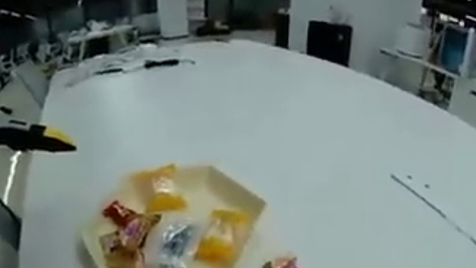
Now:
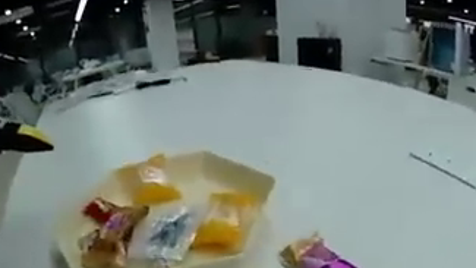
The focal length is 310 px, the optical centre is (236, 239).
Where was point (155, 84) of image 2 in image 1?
[164, 64]
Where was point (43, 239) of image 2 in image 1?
[66, 231]
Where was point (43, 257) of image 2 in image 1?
[68, 249]
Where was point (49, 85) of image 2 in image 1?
[54, 45]
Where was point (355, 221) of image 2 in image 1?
[326, 243]
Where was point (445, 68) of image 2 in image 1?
[453, 69]
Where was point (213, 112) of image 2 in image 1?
[218, 108]
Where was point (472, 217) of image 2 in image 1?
[431, 247]
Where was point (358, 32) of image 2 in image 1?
[370, 23]
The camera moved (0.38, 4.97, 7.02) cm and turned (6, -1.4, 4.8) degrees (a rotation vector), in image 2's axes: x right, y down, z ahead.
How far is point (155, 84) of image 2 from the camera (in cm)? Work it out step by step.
Same point in image 1: (164, 64)
Lens distortion: too large to triangulate
Depth by eye: about 110.3 cm
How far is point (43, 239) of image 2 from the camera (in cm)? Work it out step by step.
Same point in image 1: (66, 231)
Lens distortion: too large to triangulate
Depth by eye: about 30.5 cm
